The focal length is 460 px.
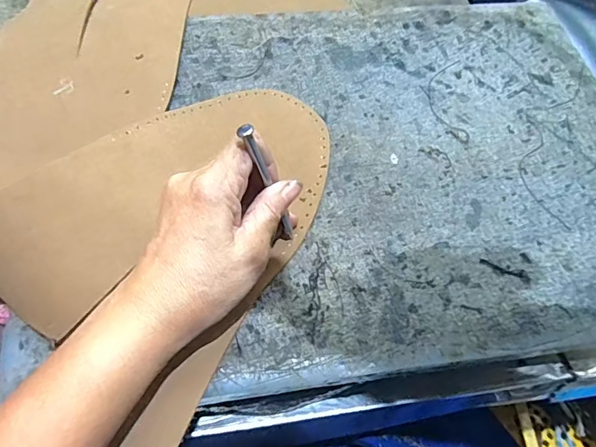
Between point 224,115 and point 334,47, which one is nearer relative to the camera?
point 224,115

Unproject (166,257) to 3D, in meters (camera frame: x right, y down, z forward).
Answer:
(-0.065, 0.017, 0.223)

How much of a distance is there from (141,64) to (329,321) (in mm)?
233

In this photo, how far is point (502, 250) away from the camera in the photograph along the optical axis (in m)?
0.314

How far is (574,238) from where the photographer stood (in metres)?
0.325

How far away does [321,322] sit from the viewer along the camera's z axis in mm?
276

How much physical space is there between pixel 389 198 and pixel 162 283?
17.2cm

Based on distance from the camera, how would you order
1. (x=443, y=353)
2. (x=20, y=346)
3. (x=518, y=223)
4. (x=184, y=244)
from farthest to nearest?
(x=518, y=223), (x=443, y=353), (x=20, y=346), (x=184, y=244)

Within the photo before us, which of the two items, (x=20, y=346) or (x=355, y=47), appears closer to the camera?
(x=20, y=346)

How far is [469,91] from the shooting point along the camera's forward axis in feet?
1.237

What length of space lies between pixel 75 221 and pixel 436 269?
220 millimetres

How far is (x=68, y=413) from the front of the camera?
18.7 cm

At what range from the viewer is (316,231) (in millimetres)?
304

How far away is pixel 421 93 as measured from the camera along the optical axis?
0.369 m

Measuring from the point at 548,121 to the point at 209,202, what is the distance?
0.290 m

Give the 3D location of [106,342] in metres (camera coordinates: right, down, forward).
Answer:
(-0.087, 0.054, 0.204)

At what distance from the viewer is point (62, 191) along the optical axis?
9.83 inches

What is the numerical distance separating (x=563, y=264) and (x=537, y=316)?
0.147 feet

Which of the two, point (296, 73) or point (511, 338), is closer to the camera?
point (511, 338)

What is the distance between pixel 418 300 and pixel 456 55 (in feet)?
0.739

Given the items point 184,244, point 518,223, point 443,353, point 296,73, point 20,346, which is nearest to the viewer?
point 184,244

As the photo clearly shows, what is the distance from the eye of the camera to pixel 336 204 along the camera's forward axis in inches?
12.37

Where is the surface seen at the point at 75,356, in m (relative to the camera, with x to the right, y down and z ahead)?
(-0.099, 0.059, 0.200)
